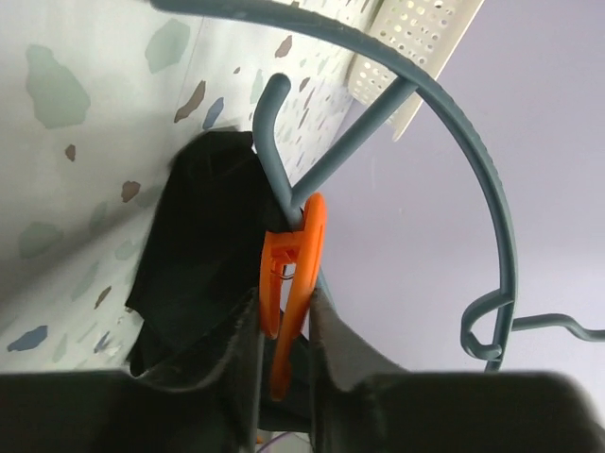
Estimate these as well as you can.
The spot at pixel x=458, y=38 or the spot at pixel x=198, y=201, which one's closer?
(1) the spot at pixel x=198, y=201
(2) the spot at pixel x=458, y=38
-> (1) the spot at pixel x=198, y=201
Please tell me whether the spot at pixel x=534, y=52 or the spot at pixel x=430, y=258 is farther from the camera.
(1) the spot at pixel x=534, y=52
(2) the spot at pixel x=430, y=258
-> (2) the spot at pixel x=430, y=258
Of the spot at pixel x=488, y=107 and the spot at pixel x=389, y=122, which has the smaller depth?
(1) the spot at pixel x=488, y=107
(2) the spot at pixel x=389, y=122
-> (2) the spot at pixel x=389, y=122
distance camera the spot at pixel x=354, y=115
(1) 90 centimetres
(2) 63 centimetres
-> (2) 63 centimetres
